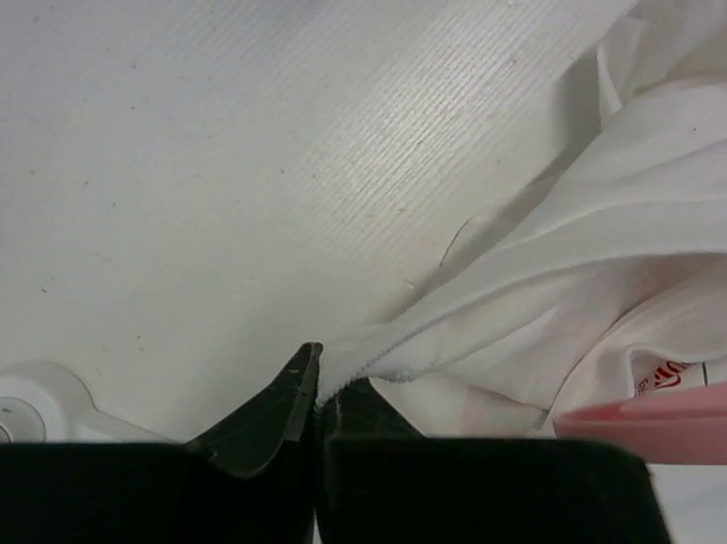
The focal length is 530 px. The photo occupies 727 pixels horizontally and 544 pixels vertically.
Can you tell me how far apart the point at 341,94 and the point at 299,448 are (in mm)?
224

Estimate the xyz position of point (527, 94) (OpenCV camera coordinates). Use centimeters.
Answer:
(8.4, -9.1, 27.5)

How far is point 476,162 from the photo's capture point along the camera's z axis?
275 mm

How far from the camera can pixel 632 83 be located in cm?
26.8

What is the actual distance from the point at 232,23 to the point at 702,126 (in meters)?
0.228

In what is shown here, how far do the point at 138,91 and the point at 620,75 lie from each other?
9.54 inches

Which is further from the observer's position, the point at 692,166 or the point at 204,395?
the point at 204,395

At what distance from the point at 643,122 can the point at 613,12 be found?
73 mm

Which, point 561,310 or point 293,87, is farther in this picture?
point 293,87

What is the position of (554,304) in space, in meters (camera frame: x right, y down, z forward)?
(0.083, 0.014, 0.229)

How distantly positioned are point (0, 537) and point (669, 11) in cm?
32.6

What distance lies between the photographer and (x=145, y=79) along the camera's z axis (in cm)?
26.4

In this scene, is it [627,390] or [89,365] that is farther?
[89,365]

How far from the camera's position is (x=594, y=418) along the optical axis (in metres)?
0.233

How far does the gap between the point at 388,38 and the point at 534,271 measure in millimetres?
142

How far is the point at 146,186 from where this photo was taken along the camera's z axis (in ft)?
0.873

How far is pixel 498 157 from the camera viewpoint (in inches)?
10.84

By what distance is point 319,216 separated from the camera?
0.891 ft

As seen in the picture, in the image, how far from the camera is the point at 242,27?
0.872 feet

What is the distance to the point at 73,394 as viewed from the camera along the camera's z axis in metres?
0.258

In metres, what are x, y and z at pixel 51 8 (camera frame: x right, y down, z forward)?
(-0.156, -0.131, 0.260)
